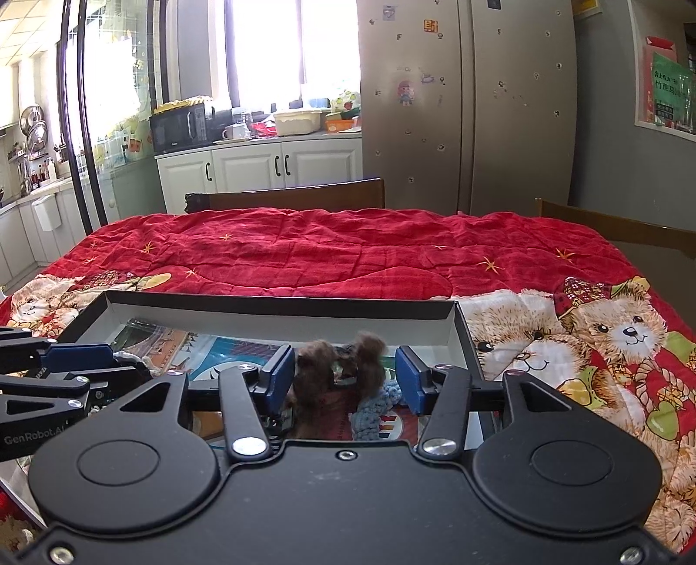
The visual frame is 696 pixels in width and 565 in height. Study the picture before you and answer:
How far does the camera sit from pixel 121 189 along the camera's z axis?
1621mm

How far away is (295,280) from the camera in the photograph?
0.332m

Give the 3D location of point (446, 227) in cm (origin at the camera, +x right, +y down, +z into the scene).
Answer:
(14.1, -6.6, 44.0)

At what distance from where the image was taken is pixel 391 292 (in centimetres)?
30.5

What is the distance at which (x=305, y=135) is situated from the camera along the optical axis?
158.4cm

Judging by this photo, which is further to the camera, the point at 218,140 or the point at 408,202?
the point at 218,140

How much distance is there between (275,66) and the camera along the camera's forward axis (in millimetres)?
1808

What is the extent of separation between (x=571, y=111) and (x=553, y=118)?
10.3cm

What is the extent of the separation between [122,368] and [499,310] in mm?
290

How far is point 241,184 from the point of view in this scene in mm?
1744

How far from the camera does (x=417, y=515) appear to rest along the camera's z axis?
39mm

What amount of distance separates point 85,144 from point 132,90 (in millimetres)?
605

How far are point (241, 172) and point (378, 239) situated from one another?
5.050 feet

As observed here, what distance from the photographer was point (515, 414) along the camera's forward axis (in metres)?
0.063

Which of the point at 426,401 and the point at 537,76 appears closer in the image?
the point at 426,401

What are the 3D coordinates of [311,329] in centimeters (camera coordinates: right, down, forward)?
(-2.6, 4.1, 23.7)

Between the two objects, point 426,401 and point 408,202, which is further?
point 408,202

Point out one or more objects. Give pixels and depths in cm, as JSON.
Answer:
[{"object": "red bear-print quilt", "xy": [348, 256], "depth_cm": 36.7}, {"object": "brown fuzzy toy", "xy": [314, 371], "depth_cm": 14.9}, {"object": "shallow black box", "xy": [278, 301], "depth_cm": 23.8}]
